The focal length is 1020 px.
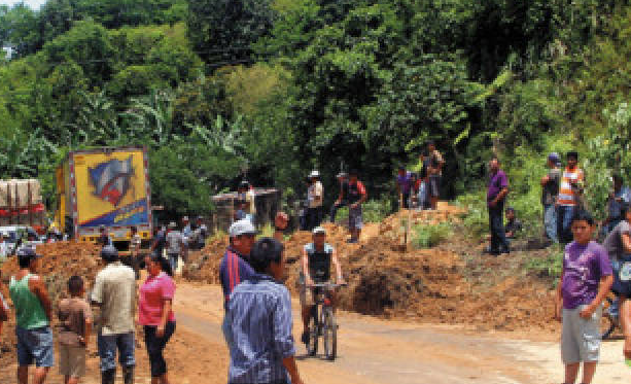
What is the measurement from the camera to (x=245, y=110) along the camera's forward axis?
56.2 metres

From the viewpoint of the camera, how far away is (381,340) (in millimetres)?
16677

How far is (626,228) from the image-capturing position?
11.2m

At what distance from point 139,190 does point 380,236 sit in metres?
8.14

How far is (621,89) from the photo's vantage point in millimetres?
27677

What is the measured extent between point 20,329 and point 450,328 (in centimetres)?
802

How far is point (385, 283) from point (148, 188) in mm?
10874

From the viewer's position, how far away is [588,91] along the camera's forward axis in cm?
2876

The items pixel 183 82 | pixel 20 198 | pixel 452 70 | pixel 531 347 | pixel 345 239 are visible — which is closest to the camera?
pixel 531 347

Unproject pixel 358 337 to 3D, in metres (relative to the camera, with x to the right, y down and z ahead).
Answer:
(0.71, 2.40, 17.12)

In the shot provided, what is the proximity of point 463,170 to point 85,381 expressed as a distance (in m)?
18.1

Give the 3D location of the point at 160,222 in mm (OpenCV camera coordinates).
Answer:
(-6138, 1215, 40258)

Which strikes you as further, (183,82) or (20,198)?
(183,82)

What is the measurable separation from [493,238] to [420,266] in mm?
1666

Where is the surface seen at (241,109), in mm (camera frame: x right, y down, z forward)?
(-4120, -4576, 56602)

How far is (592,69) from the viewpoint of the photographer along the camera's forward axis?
29.0 metres

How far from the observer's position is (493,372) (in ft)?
42.9

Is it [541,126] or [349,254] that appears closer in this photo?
[349,254]

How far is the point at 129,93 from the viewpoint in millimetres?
70597

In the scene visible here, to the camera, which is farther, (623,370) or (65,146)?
(65,146)

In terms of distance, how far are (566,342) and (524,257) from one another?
903 cm

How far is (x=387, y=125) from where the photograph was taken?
32015 mm

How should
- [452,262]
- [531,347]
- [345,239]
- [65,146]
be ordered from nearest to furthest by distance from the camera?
[531,347] < [452,262] < [345,239] < [65,146]
